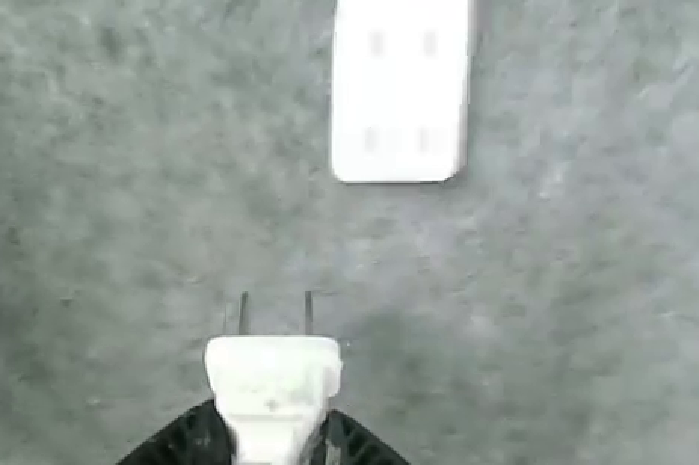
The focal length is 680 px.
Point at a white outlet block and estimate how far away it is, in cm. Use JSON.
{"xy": [405, 11], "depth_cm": 15.0}
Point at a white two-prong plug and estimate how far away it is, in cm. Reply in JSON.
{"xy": [274, 382], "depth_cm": 11.8}
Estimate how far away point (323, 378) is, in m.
0.119
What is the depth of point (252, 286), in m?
0.202
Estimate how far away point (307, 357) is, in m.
0.119
